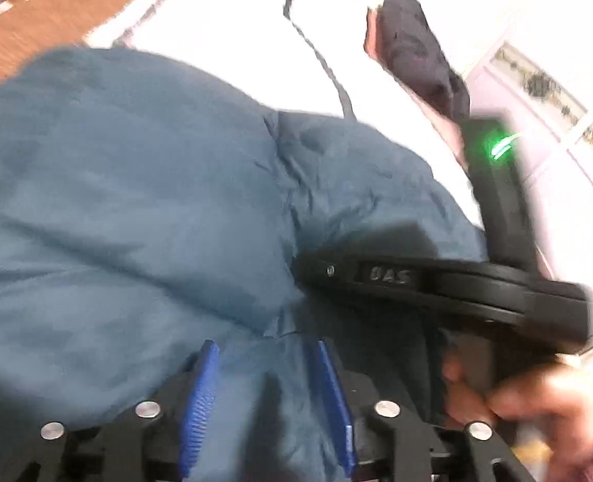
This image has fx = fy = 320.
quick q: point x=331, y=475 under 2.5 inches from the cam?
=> No
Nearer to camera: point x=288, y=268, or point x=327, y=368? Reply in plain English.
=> In the depth comparison of point x=288, y=268 and point x=327, y=368, the closer one is point x=327, y=368.
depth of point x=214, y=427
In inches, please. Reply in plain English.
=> The image puts point x=214, y=427 at a depth of 4.5 inches.
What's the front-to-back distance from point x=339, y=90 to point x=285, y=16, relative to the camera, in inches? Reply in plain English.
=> Along the viewing axis, point x=285, y=16 lies beyond point x=339, y=90 by 12.9 inches.
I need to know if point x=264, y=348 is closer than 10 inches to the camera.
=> Yes
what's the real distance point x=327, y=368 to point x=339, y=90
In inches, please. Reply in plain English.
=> The real-world distance between point x=327, y=368 and point x=339, y=90 is approximately 19.8 inches.
